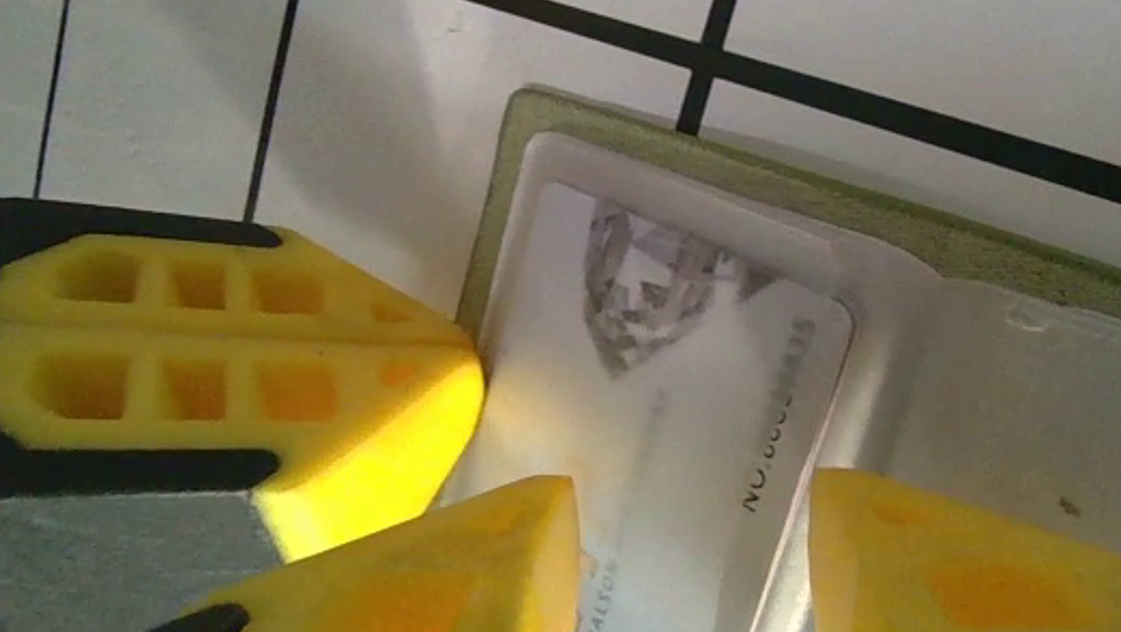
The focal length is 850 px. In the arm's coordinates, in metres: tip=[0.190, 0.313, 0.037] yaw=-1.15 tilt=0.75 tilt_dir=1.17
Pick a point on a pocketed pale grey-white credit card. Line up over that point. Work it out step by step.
Pocketed pale grey-white credit card: pixel (673, 368)
Spot straight below the gripper: (756, 485)
Error right in the picture ≈ -0.012 m
Error up in the picture ≈ 0.014 m
Picture right, in the arm's axes = (cos(yaw), sin(yaw)) = (cos(-1.15), sin(-1.15)) = (0.408, -0.913)
Picture up, in the arm's axes = (-sin(yaw), cos(yaw)) = (0.913, 0.408)
Move = error right × picture right + error up × picture up = -0.012 × (0.408, -0.913) + 0.014 × (0.913, 0.408) = (0.008, 0.017) m
Target = tip + move = (0.190, 0.313) + (0.008, 0.017) = (0.198, 0.330) m
Length of the move = √(0.008² + 0.017²) = 0.019 m
Lined up to begin with (within 0.02 m)? 0.019 < 0.02, so yes
